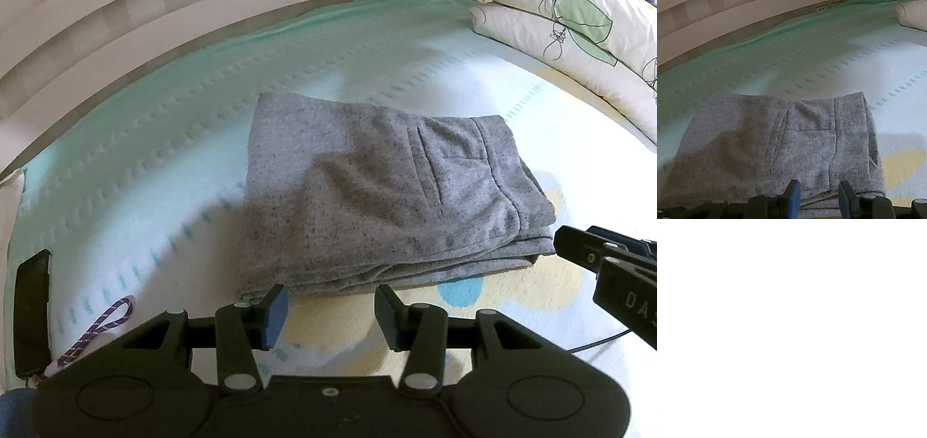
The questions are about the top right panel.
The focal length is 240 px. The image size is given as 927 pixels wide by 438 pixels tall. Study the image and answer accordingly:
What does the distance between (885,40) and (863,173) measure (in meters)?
0.495

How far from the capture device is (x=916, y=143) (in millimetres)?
294

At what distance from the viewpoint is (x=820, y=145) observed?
11.21 inches

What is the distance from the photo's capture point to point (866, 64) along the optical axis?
50.0cm

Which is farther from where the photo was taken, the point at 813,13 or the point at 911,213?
the point at 813,13

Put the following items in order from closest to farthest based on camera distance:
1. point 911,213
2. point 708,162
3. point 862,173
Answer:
point 911,213, point 862,173, point 708,162

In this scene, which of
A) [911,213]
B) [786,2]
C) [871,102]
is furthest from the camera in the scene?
[786,2]

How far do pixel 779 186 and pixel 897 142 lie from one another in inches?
6.90

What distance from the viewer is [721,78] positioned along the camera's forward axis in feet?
1.909

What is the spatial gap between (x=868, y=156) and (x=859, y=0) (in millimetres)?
908

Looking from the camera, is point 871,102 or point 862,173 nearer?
point 862,173

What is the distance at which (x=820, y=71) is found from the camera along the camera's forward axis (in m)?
0.508

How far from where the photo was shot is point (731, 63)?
0.648m

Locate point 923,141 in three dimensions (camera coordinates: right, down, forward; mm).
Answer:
(183, 42, 295)

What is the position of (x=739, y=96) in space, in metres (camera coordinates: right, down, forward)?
(-0.089, -0.023, 0.399)

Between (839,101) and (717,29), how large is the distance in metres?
0.533

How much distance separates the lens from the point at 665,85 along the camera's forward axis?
0.643 meters

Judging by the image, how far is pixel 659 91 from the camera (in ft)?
2.029

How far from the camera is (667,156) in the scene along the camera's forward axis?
15.05 inches

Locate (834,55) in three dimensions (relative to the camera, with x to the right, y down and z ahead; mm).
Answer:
(99, -131, 562)

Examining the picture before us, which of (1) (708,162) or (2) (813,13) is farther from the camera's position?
(2) (813,13)

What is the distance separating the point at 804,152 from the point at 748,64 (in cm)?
39.6

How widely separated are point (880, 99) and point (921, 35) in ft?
1.206
